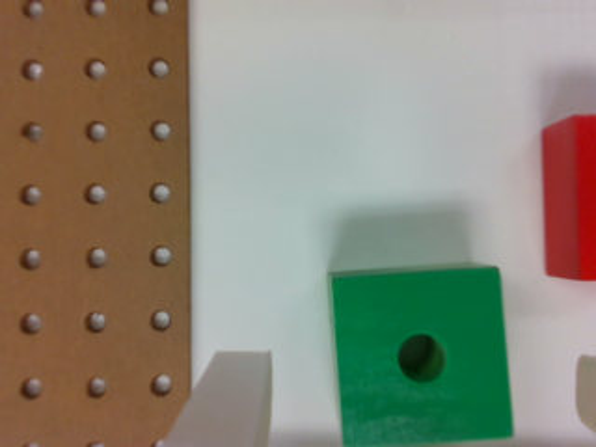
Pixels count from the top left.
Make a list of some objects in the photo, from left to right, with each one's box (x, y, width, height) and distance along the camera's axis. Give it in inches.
1. green block with hole: [330, 264, 182, 183], 8.8 in
2. red block: [542, 115, 54, 166], 8.3 in

